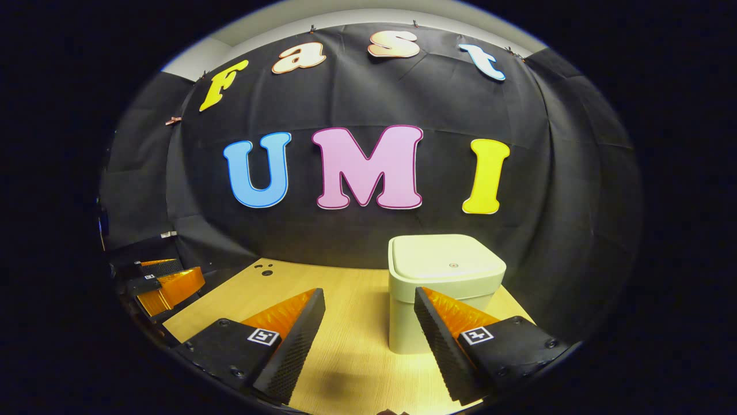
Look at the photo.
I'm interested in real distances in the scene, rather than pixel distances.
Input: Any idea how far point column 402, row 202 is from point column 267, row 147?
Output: around 52.1 centimetres
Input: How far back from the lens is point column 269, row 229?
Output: around 69.3 centimetres
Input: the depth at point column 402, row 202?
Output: around 59.4 centimetres
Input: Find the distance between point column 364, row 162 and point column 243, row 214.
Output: around 57.1 centimetres
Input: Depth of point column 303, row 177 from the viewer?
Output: around 59.4 centimetres
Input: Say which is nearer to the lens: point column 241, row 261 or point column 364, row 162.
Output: point column 364, row 162
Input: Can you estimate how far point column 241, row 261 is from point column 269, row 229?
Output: around 35.1 centimetres
